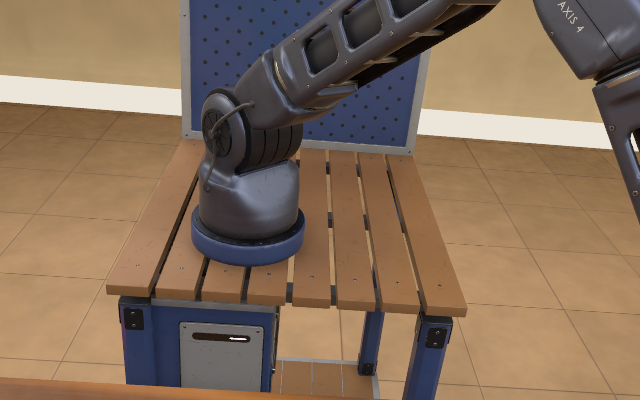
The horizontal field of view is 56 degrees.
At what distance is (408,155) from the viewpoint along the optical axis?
1.465m

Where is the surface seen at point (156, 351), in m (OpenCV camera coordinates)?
(-0.277, 0.257, 1.019)

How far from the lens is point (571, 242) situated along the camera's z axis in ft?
9.452

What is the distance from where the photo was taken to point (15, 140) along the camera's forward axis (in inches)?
132.94

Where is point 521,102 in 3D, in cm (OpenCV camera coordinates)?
(150.7, -72.9, 449.5)

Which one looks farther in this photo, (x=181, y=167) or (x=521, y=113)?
(x=521, y=113)

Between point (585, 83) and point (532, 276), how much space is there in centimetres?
243.0

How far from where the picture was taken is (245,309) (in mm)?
974

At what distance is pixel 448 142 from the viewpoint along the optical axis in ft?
12.893

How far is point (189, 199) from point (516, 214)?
7.328 feet

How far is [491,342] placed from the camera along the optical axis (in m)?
2.173

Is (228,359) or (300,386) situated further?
(300,386)

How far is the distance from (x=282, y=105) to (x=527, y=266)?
211.3 centimetres

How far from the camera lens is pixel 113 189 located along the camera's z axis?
116.57 inches

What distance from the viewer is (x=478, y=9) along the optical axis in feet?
2.182

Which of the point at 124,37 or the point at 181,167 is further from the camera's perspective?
the point at 124,37

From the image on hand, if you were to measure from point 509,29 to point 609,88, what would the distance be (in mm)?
4061

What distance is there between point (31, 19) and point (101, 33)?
1.577 ft

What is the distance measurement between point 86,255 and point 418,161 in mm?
1982

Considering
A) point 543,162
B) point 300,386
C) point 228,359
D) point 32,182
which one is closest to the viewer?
point 228,359

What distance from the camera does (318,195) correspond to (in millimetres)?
1238

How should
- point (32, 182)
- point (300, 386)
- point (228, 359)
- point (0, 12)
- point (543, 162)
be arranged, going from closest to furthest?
1. point (228, 359)
2. point (300, 386)
3. point (32, 182)
4. point (543, 162)
5. point (0, 12)

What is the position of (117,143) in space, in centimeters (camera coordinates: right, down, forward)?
(-116.6, -32.5, 346.0)
